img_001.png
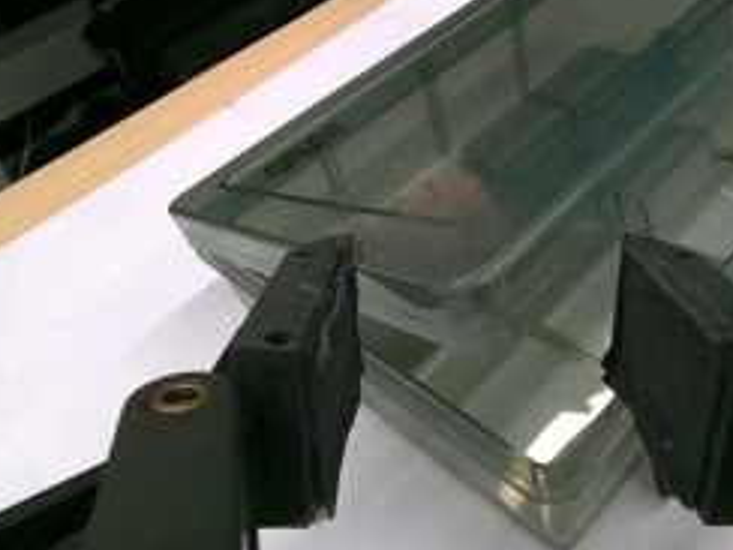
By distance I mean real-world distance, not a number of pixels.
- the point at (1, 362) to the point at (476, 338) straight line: 7 inches
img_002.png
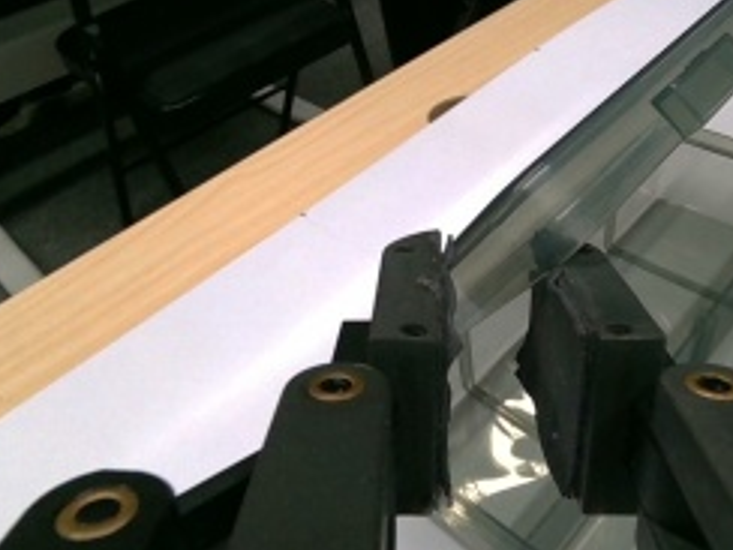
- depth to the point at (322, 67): 74 inches
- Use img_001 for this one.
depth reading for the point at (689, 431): 3 inches
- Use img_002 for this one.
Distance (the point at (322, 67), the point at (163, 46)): 34 inches
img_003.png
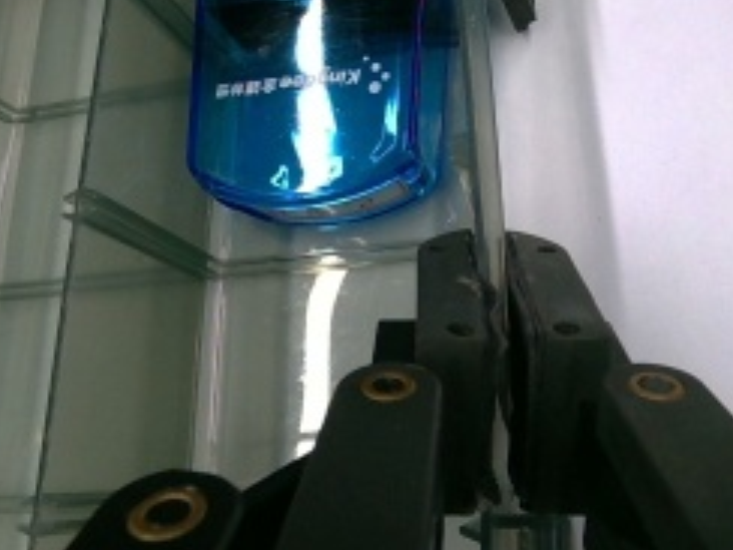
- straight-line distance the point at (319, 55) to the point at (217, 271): 2 inches
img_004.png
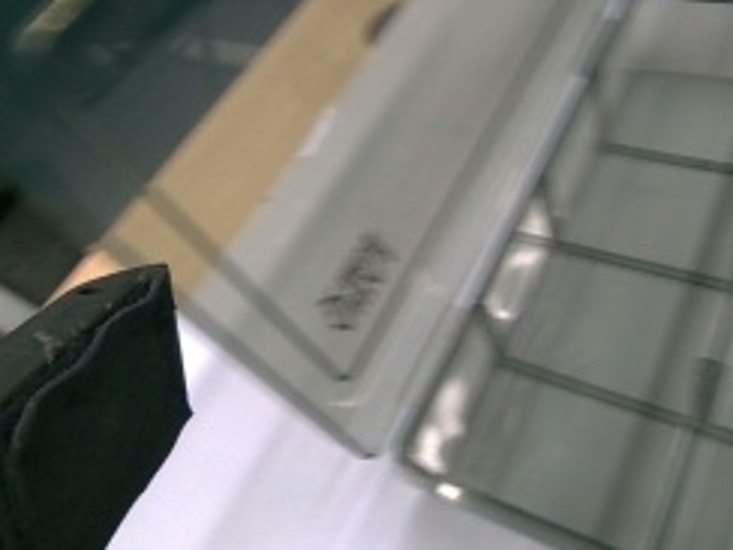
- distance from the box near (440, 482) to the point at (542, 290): 3 inches
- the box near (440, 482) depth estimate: 7 inches
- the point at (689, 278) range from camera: 8 inches
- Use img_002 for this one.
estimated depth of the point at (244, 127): 69 inches
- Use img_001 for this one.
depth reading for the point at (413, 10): 14 inches
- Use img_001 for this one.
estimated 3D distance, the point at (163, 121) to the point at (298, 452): 14 inches
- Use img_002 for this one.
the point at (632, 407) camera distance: 3 inches
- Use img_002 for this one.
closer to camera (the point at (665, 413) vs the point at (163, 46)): the point at (665, 413)
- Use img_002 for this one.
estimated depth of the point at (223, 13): 44 inches
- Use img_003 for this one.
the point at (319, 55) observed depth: 5 inches
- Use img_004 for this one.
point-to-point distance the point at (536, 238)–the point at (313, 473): 4 inches
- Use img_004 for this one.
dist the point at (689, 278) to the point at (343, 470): 5 inches
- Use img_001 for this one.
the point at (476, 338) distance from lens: 5 inches
